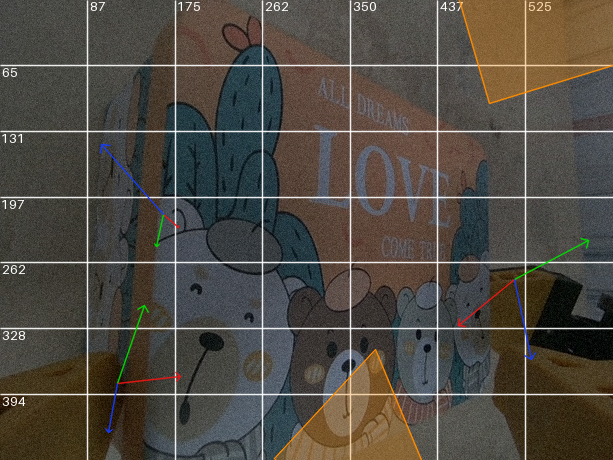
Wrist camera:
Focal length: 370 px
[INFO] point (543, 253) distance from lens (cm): 47
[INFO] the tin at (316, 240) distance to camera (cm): 11
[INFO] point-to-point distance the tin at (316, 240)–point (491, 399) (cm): 34
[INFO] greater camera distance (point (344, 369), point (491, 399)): point (491, 399)
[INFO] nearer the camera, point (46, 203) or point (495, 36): point (46, 203)
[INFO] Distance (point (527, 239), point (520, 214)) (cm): 3
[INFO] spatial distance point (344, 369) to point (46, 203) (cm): 12
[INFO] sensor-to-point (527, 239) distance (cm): 44
